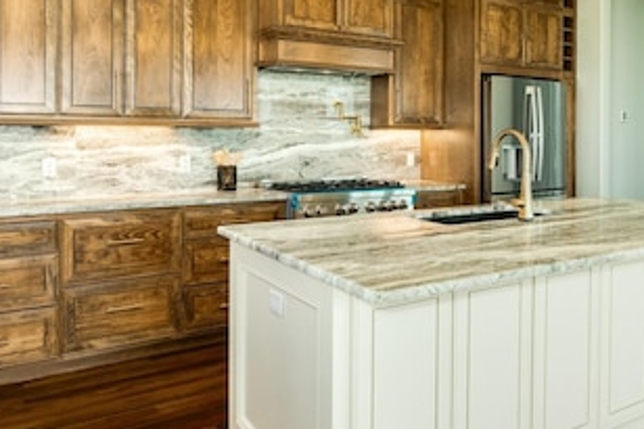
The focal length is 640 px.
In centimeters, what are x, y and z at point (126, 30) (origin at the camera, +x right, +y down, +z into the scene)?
(-106, -103, 368)

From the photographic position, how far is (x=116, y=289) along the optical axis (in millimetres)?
3628

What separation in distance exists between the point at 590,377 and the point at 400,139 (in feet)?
9.47

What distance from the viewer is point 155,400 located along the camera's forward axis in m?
3.22

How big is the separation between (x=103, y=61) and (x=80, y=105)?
27 cm

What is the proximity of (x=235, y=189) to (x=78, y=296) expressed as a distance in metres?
1.08

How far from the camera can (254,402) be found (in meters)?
2.42

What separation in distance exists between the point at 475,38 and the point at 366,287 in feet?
10.6

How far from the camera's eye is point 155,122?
3835 millimetres

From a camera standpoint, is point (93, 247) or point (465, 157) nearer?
point (93, 247)

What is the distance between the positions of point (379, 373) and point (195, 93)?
99.6 inches

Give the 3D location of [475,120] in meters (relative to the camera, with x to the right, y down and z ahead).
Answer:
(1.08, -0.66, 4.31)

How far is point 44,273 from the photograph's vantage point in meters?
3.48

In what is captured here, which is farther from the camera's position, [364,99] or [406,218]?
[364,99]

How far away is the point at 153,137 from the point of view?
4.15m

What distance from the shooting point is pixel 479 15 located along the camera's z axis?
4.24 m

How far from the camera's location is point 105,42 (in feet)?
12.0

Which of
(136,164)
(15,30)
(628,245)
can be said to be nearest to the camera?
(628,245)

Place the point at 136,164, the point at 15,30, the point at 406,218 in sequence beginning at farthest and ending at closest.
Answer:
the point at 136,164 → the point at 15,30 → the point at 406,218

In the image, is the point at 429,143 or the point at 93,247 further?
the point at 429,143

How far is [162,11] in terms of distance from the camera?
147 inches

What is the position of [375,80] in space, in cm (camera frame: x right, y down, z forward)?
(40, -99, 463)

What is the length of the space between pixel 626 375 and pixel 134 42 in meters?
3.02
